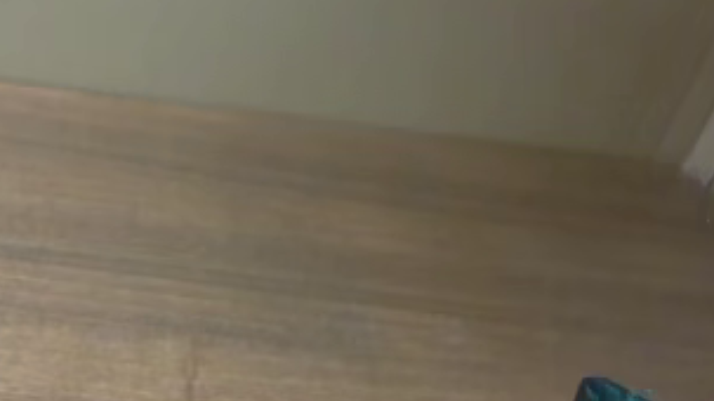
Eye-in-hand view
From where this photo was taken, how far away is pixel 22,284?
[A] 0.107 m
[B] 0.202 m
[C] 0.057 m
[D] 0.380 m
D

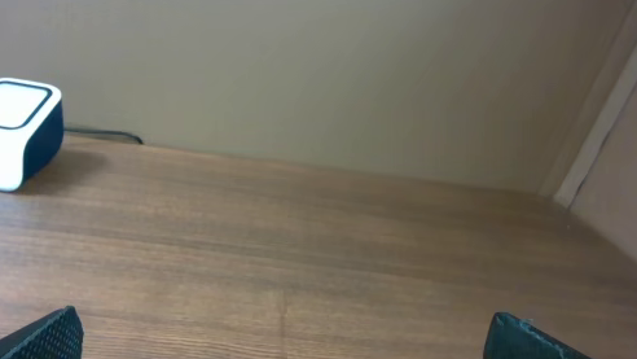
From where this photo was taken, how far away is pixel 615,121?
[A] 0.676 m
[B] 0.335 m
A

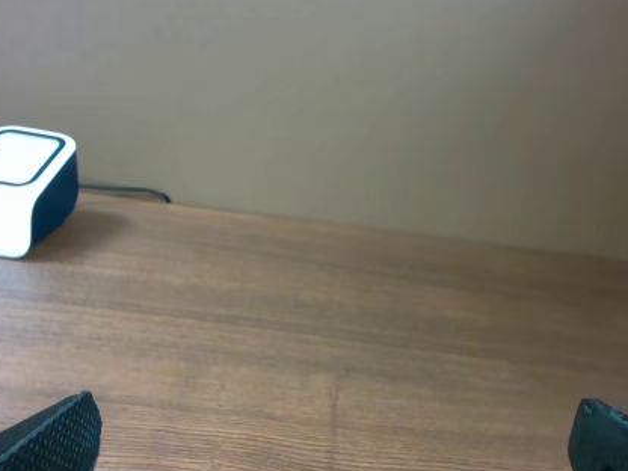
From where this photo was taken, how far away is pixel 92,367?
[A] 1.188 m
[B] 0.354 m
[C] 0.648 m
B

